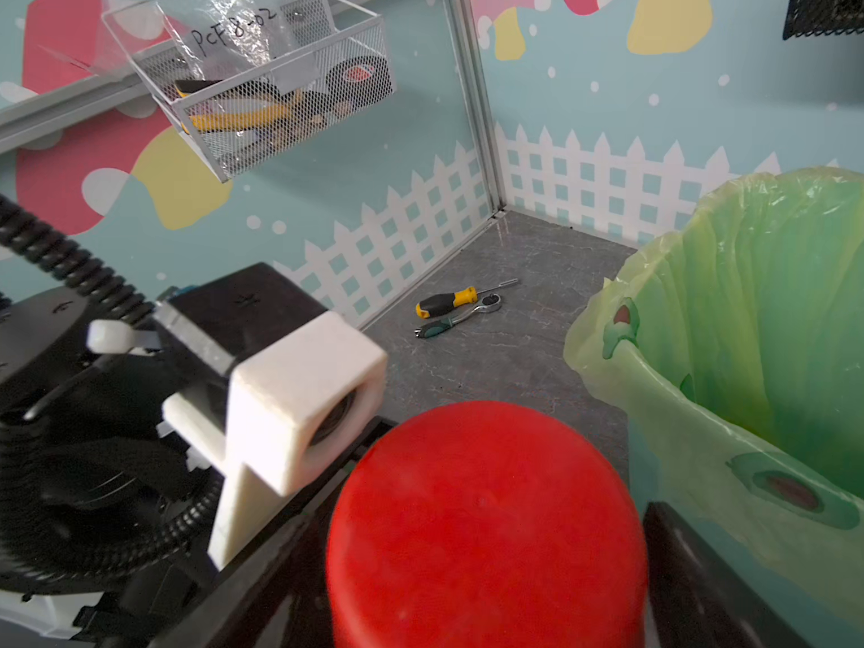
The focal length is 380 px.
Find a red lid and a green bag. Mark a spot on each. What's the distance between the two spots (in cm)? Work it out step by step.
Red lid: pixel (487, 552), depth ≈ 6.9 cm
Green bag: pixel (803, 342), depth ≈ 29.8 cm
Difference in the image plane ≈ 25.9 cm
Depth difference = 29.8 − 6.9 = 22.9 cm
Distance = √(difference in the image plane² + depth difference²) = √(25.9² + 22.9²) = 34.6 cm
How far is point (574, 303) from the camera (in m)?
0.609
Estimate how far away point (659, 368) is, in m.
0.248
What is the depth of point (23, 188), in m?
0.416
